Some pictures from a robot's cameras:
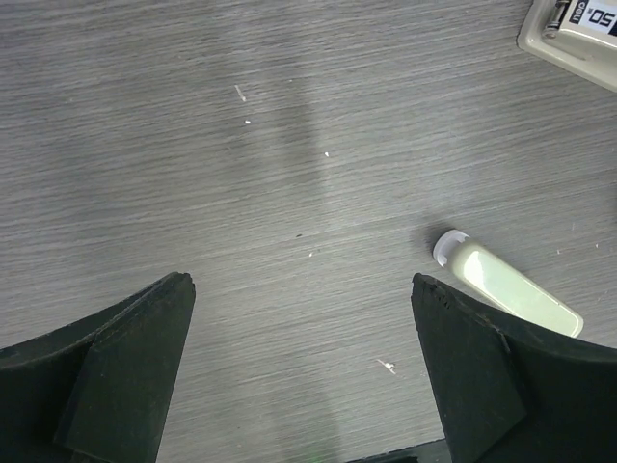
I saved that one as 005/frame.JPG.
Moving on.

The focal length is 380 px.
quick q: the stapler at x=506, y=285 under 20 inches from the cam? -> yes
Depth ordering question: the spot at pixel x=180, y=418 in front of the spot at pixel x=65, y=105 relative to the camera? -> no
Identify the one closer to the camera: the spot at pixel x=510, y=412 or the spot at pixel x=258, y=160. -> the spot at pixel x=510, y=412
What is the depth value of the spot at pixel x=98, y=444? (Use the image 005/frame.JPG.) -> approximately 3.2 inches
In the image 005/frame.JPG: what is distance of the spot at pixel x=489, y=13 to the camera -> approximately 9.4 inches
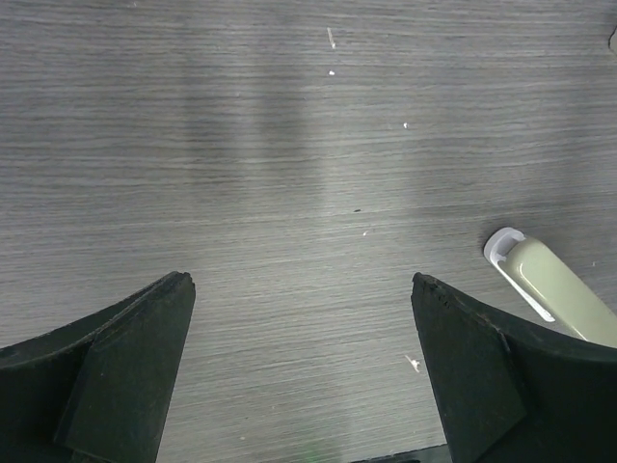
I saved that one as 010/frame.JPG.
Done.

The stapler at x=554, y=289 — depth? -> approximately 9.7 inches
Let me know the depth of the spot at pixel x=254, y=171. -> approximately 8.8 inches
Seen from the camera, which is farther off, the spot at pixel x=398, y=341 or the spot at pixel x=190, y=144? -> the spot at pixel x=398, y=341
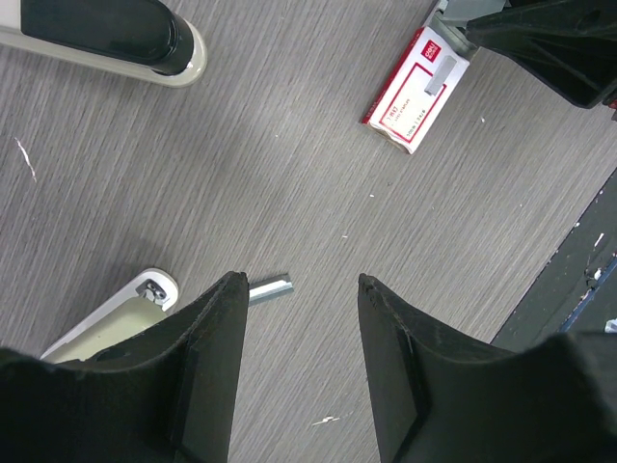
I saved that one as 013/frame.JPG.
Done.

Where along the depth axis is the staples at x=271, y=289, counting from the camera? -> approximately 10.7 inches
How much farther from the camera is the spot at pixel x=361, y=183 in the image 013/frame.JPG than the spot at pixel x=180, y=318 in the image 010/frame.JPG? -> 5.1 inches
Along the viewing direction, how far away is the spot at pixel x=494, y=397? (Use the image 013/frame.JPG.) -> approximately 1.9 inches
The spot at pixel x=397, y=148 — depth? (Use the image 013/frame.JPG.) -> approximately 10.2 inches
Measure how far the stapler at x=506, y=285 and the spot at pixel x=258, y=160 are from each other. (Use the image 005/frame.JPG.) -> approximately 7.3 inches
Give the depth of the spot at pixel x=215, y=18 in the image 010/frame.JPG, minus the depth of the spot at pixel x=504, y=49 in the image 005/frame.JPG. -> -2.2 inches
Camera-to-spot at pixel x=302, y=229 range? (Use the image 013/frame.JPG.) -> approximately 10.4 inches
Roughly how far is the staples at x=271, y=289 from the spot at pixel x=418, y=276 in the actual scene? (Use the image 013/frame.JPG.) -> approximately 4.6 inches
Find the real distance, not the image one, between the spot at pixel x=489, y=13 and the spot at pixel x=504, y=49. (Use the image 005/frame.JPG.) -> approximately 0.9 inches
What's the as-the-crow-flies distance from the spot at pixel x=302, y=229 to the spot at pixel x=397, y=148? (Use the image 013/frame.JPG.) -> approximately 3.4 inches
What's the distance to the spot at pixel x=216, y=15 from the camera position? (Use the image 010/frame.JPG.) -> approximately 7.5 inches
